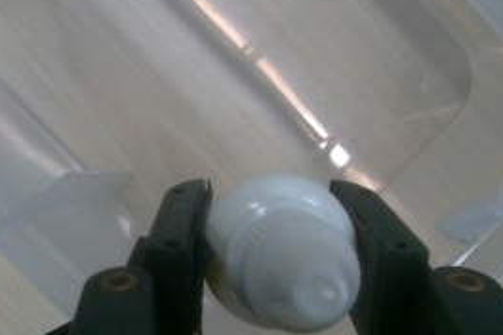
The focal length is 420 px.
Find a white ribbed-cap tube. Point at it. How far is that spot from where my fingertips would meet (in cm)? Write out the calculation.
Where the fingertips would meet: at (260, 208), depth ≈ 11.2 cm
White ribbed-cap tube: at (288, 265), depth ≈ 7.1 cm
Ahead = object depth - fingertip depth = 7.1 - 11.2 = -4.1 cm
Right of the fingertips ≈ 0.2 cm
Down from the fingertips ≈ 0.7 cm
Distance = √(ahead² + right² + down²) = √((-4.1)² + 0.2² + 0.7²) = 4.2 cm
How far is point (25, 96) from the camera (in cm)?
20.3
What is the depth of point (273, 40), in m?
0.20
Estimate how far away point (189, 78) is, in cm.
20.5
